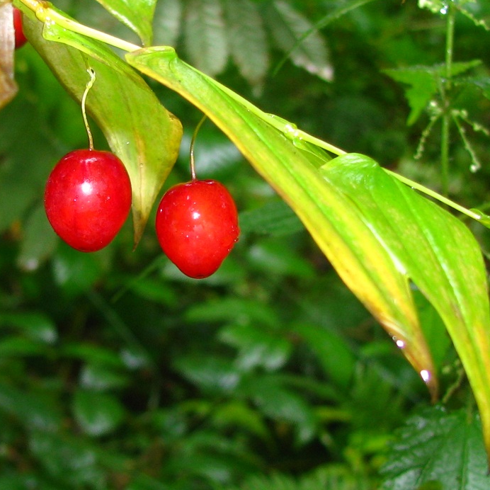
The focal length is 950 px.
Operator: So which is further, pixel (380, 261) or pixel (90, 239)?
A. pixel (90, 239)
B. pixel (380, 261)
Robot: A. pixel (90, 239)
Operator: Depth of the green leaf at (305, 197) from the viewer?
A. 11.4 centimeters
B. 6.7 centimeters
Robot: A. 11.4 centimeters
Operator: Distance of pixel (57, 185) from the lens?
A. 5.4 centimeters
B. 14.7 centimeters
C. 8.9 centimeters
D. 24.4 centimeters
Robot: B. 14.7 centimeters
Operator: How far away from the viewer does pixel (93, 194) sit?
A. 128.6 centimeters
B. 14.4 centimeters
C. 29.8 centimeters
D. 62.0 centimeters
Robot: B. 14.4 centimeters
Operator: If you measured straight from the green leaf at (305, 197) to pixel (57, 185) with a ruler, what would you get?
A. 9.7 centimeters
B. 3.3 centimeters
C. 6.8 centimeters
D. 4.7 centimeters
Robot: D. 4.7 centimeters
